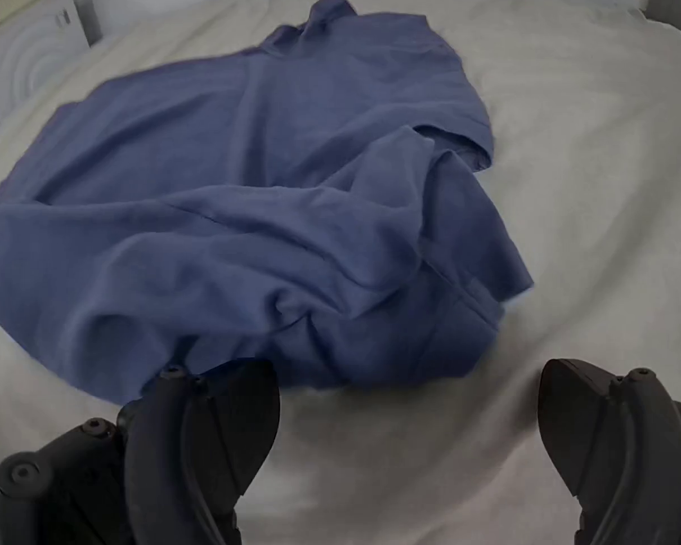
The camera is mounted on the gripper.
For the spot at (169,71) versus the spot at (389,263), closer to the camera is the spot at (389,263).
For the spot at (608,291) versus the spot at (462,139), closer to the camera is the spot at (608,291).
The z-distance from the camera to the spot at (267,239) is 14.0 cm.
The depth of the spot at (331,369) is 12.4 cm.
